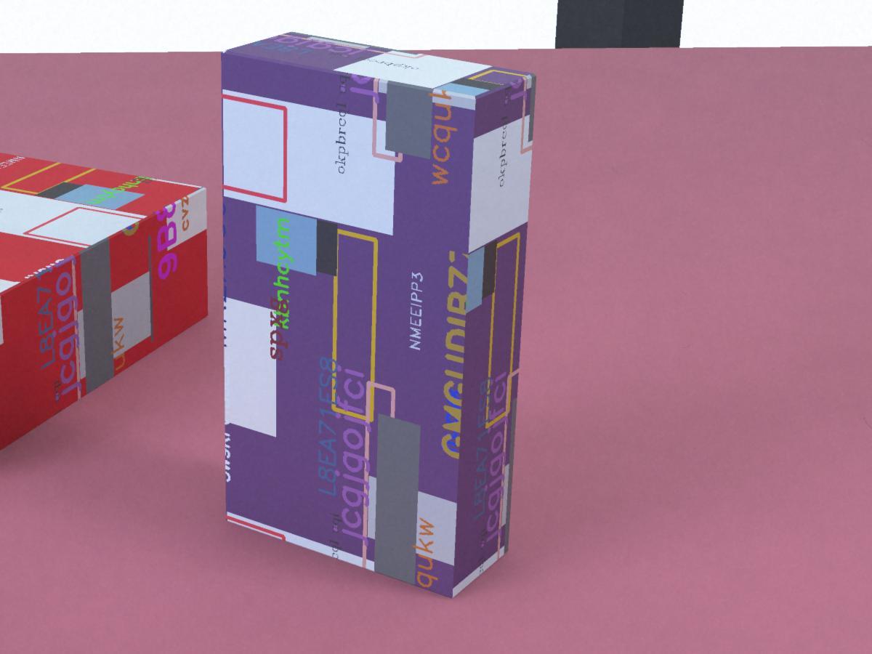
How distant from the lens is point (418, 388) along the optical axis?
1.771 ft

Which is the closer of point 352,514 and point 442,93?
point 442,93

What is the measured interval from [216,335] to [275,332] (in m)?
0.203

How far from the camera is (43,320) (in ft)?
2.159

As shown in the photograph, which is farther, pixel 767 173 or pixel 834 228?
pixel 767 173

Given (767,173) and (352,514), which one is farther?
(767,173)

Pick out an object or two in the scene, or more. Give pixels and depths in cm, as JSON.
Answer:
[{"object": "box", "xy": [373, 301], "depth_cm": 53.8}]

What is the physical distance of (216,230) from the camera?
0.895m

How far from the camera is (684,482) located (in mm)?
644

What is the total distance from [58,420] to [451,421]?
0.679 ft

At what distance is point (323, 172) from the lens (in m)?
0.533

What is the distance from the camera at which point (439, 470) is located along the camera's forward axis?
54.5 centimetres

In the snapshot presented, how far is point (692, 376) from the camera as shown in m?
0.738

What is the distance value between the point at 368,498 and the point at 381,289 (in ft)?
0.245

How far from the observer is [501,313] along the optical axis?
1.780ft

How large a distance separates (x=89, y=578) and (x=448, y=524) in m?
0.121

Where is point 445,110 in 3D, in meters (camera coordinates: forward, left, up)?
(0.503, -0.003, 0.064)

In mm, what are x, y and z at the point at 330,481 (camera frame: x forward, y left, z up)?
(571, 35, -52)
